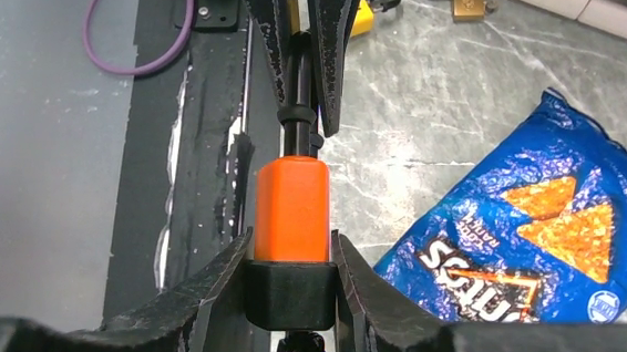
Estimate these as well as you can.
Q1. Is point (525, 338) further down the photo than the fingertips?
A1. yes

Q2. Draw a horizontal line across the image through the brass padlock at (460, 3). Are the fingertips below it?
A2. yes

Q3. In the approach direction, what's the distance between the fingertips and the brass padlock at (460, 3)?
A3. ~0.371m

